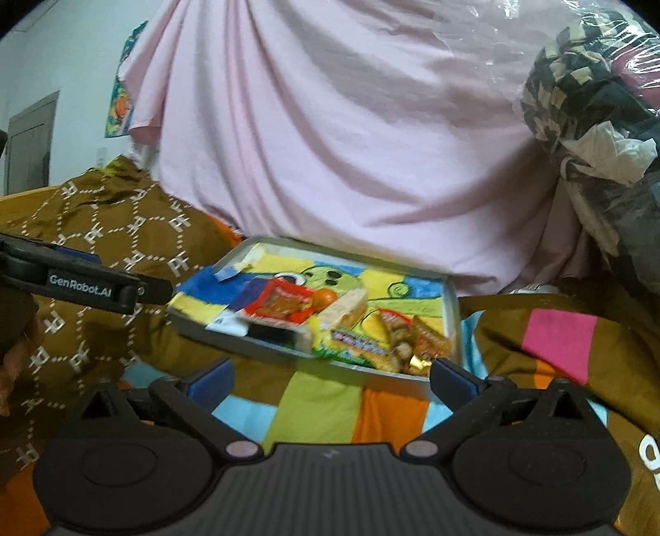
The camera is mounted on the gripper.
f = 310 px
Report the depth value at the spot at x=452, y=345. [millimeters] The spot at x=452, y=345 sits about 354 millimeters away.
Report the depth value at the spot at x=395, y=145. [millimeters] The spot at x=395, y=145 sits about 459 millimeters away.
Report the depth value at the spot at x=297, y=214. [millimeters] The spot at x=297, y=214 sits about 491 millimeters away.
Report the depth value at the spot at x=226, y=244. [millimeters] The spot at x=226, y=244 sits about 488 millimeters away.
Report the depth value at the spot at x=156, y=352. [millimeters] The spot at x=156, y=352 sits about 350 millimeters away.
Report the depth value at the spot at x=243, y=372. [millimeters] The spot at x=243, y=372 sits about 322 millimeters away.
